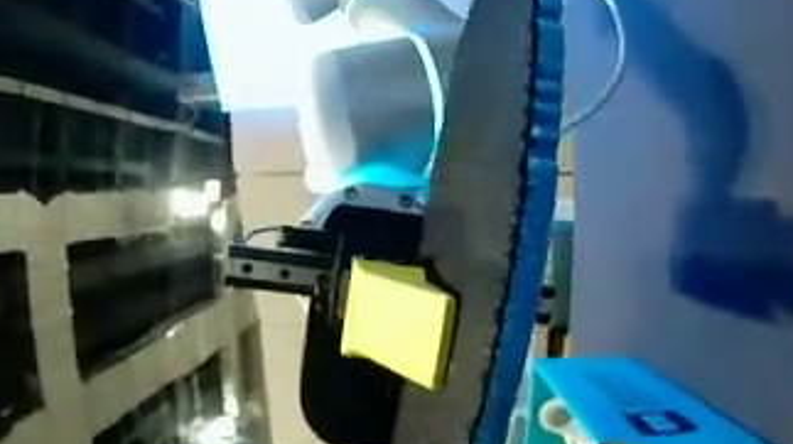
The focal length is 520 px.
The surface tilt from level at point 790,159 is 0 degrees.
